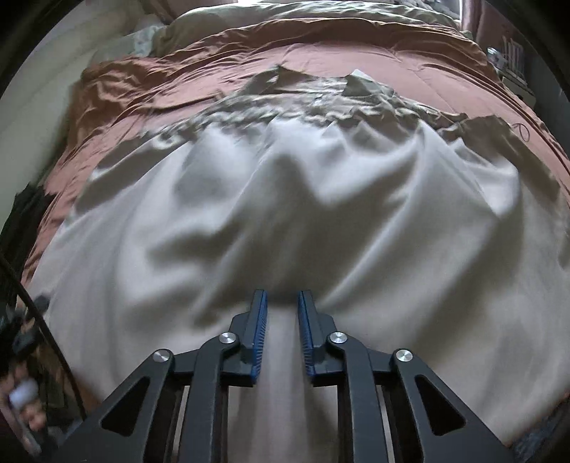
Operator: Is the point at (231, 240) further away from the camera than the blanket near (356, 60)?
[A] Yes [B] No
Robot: B
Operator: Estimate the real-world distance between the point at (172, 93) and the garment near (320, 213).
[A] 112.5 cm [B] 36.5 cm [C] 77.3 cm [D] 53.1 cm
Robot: D
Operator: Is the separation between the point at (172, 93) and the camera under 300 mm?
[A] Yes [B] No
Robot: B
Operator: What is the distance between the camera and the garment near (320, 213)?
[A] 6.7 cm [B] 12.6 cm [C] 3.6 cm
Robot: B
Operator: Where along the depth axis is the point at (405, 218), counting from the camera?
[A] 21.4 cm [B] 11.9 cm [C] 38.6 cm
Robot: B
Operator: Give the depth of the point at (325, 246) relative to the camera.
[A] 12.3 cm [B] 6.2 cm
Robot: A
